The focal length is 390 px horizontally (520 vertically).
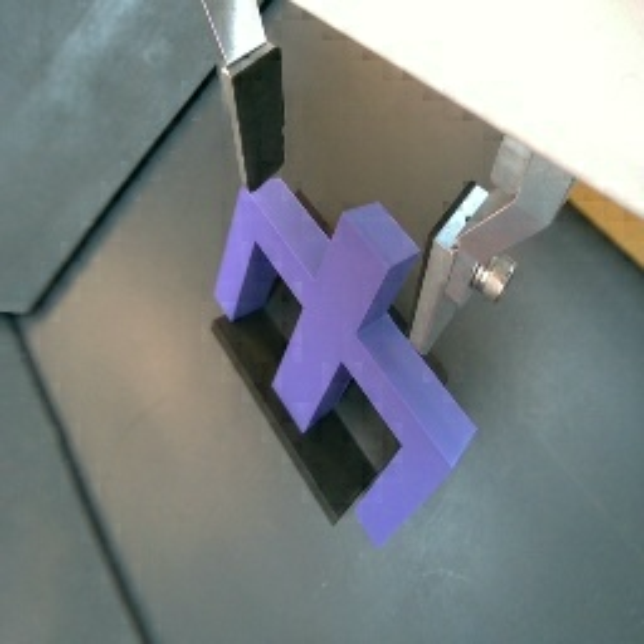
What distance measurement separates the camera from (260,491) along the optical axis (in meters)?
0.264

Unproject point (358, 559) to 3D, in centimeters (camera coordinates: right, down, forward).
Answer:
(2.7, 11.1, 24.2)

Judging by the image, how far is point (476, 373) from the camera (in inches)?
9.53

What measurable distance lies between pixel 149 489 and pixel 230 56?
9.41 inches

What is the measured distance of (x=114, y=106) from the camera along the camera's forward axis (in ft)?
1.022

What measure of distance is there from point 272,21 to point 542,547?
1.127 ft

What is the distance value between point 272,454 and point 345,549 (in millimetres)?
66

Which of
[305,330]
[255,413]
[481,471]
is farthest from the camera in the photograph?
[255,413]

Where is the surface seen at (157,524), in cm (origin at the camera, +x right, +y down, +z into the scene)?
(-11.3, 10.9, 27.9)

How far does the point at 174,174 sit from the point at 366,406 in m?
0.213

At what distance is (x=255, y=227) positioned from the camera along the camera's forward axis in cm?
22.1

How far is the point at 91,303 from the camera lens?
326mm

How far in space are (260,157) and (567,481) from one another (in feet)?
0.697

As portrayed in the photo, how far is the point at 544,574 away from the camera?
0.216 m

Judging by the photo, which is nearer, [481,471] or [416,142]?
[481,471]

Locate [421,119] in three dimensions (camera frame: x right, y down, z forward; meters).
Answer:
(0.076, -0.108, 0.278)

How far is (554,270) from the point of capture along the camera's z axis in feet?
0.787

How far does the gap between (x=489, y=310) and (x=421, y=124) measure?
11.0cm

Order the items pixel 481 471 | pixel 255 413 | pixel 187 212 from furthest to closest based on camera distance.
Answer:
1. pixel 187 212
2. pixel 255 413
3. pixel 481 471

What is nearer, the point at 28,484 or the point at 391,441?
the point at 391,441

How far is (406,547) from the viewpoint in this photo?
0.775ft

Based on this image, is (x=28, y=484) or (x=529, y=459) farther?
(x=28, y=484)

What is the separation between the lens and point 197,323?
29.7cm
